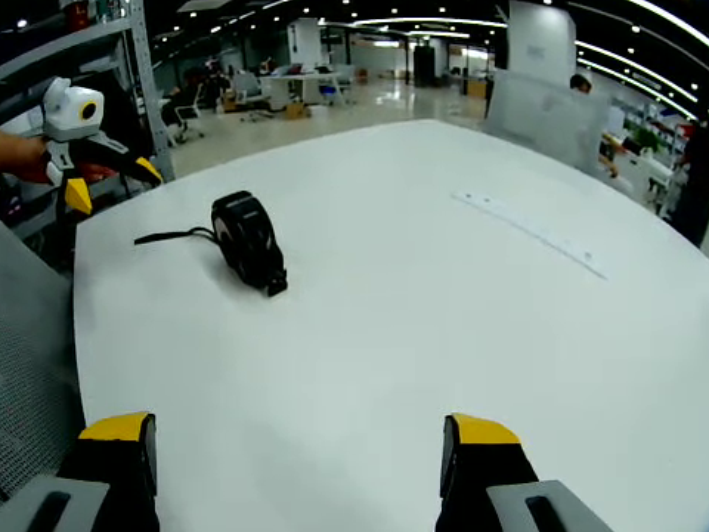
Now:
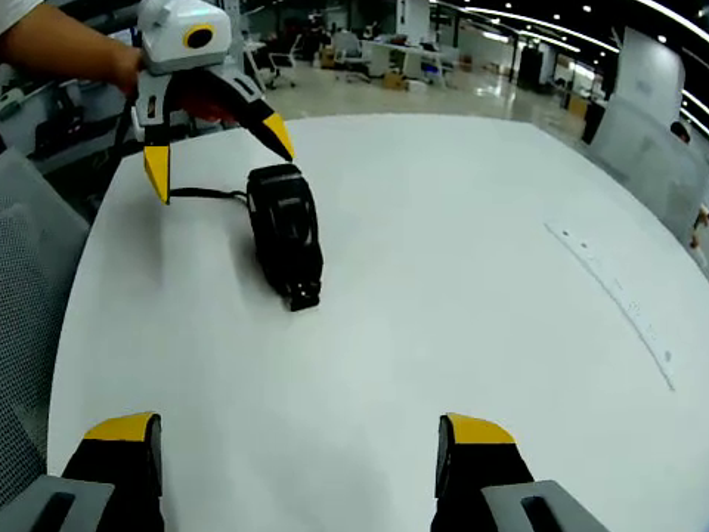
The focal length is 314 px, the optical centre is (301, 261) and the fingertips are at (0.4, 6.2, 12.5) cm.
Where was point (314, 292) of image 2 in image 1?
[283, 279]
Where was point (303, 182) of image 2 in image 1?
[256, 201]
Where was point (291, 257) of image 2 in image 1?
[260, 256]
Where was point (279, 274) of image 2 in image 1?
[253, 272]
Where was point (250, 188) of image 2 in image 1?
[216, 214]
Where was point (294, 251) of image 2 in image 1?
[260, 255]
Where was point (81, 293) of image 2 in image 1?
[85, 334]
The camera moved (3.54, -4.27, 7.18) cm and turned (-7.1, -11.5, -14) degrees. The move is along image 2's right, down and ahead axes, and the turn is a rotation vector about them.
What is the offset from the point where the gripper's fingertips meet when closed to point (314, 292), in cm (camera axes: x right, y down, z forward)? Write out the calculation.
Match in image 1: (283, 279)
Lens distortion: small
Without the rotation = (283, 279) rotated by (7.1, 11.5, 14) degrees = (347, 243)
Parallax in y = 243 - 292 = -49 px
Pixels from centre = 243 - 261 = -18 px
Depth = (focal length * move down - pixels from centre * move ahead) / parallax = (314 * (-4.27) - (-18) * 7.18) / (-49) = (-1340.78 - (-129.24)) / (-49) = -1211.54 / (-49) = 24.7 cm
Right of the camera = (x - centre x) * depth / focal length = (314 - 301) * 24.7 / 314 = 1.0 cm
Down from the camera = (y - centre y) * depth / focal length = (292 - 261) * 24.7 / 314 = 2.4 cm
From the fingertips = (right, down, depth) - fingertips = (1.0, 2.4, 24.7) - (0.4, 6.2, 12.5) = (0.6, -3.8, 12.2) cm
Is that point where the fingertips would close? no
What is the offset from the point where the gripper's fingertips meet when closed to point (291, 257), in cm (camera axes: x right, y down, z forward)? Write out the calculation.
Match in image 1: (260, 256)
Lens distortion: small
Without the rotation = (260, 256) rotated by (7.1, 11.5, 14) degrees = (330, 215)
Parallax in y = 215 - 257 = -42 px
Pixels from centre = 215 - 261 = -46 px
Depth = (focal length * move down - pixels from centre * move ahead) / parallax = (314 * (-4.27) - (-46) * 7.18) / (-42) = (-1340.78 - (-330.28)) / (-42) = -1010.5 / (-42) = 24.1 cm
Right of the camera = (x - centre x) * depth / focal length = (291 - 301) * 24.1 / 314 = -0.8 cm
Down from the camera = (y - centre y) * depth / focal length = (257 - 261) * 24.1 / 314 = -0.3 cm
From the fingertips = (right, down, depth) - fingertips = (-0.8, -0.3, 24.1) - (0.4, 6.2, 12.5) = (-1.2, -6.5, 11.6) cm
Is that point where the fingertips would close? no
